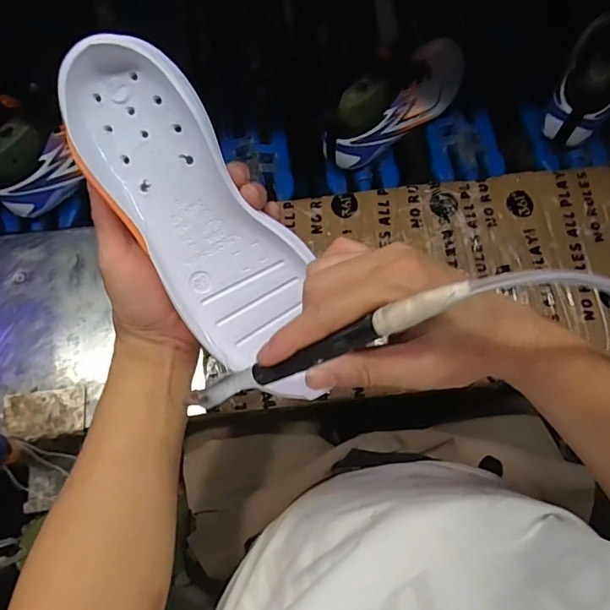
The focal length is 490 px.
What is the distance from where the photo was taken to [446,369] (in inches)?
9.90

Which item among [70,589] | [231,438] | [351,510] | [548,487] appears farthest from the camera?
[231,438]

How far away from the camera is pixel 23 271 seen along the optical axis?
55.9 cm

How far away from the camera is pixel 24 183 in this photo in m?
0.565

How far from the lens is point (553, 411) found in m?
0.295

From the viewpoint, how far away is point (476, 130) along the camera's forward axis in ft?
2.138

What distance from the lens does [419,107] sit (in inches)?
24.45

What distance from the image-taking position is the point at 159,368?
345 millimetres

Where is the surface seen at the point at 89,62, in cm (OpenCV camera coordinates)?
(-13.2, -14.9, 29.8)

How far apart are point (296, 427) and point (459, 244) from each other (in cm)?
28.7

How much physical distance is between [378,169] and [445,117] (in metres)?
0.128

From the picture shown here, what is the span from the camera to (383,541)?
0.984 feet

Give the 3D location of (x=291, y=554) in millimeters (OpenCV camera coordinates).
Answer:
(-9, 173, 336)

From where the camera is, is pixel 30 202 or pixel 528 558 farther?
pixel 30 202

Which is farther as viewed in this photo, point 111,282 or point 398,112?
point 398,112

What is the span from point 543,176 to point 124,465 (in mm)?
550

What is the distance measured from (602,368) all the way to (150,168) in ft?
0.995

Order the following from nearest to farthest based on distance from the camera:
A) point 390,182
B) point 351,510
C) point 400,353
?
point 400,353
point 351,510
point 390,182

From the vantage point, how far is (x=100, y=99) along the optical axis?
31.2 centimetres

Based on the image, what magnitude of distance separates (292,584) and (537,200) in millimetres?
490

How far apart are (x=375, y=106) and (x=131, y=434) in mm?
451

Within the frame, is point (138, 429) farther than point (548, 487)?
No

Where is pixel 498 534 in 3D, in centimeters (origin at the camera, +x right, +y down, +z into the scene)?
(12.0, 14.2, 30.1)
